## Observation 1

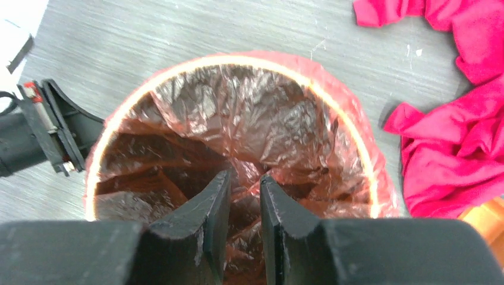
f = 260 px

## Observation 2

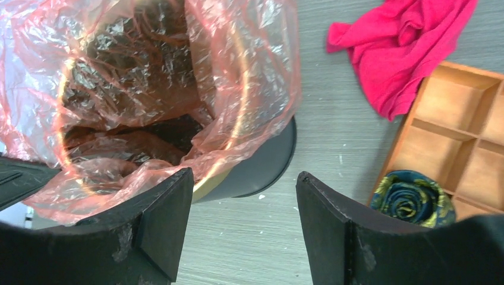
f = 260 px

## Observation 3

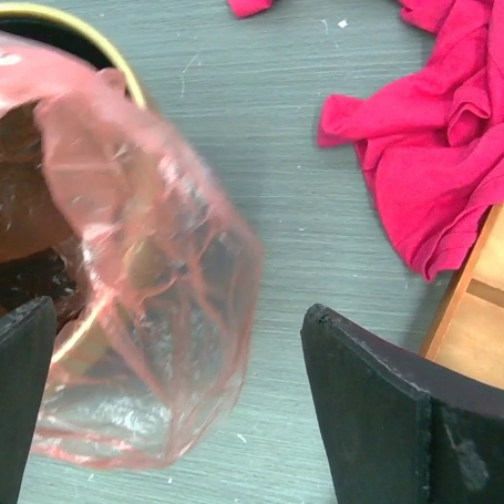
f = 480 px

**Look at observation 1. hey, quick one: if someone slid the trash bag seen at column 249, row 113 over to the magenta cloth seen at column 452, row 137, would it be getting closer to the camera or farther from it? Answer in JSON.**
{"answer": "farther"}

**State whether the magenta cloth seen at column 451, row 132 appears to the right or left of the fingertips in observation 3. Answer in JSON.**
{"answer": "right"}

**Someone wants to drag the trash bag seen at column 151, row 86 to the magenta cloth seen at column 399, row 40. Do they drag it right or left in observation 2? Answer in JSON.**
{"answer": "right"}

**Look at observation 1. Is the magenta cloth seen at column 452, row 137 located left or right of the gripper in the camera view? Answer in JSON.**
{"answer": "right"}

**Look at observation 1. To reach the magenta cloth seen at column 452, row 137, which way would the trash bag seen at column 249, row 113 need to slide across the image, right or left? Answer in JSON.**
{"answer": "right"}

